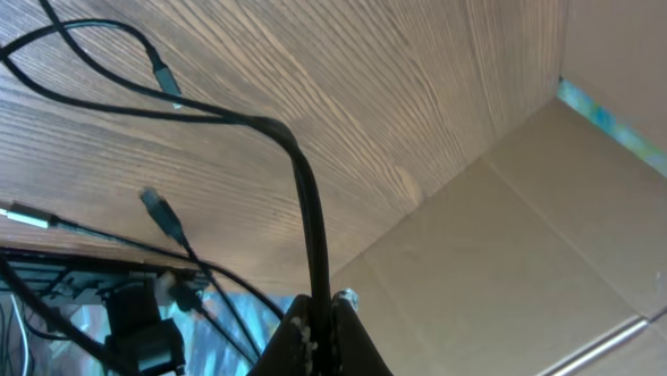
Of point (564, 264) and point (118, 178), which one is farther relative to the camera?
point (564, 264)

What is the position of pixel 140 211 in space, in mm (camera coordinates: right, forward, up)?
(-246, 464, -30)

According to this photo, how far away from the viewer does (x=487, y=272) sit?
32.68 inches

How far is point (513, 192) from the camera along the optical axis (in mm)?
851

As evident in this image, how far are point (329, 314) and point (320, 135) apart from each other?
46.1 cm

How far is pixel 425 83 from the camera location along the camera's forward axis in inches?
22.32

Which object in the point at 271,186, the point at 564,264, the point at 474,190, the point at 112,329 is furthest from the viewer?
the point at 474,190

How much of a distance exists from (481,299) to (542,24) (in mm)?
558

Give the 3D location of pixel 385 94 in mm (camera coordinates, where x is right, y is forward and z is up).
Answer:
(75, 538, 136)

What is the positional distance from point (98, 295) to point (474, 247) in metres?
0.74

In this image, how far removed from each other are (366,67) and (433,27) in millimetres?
105

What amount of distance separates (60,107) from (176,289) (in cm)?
35.2

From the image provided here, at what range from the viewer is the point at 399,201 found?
85.2cm

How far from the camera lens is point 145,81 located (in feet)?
1.12

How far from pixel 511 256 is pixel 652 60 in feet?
1.45

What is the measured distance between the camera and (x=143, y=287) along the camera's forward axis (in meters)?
0.52

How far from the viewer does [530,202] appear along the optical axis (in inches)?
32.66

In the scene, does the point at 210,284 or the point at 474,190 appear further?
the point at 474,190

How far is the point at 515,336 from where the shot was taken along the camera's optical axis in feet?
2.53

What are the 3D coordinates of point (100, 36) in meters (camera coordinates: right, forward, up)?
(-0.192, 0.295, 0.124)

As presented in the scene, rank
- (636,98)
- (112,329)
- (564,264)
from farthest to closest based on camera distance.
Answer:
1. (564,264)
2. (636,98)
3. (112,329)

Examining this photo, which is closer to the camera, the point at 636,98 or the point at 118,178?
the point at 118,178

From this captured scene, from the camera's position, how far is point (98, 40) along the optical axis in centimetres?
29.7
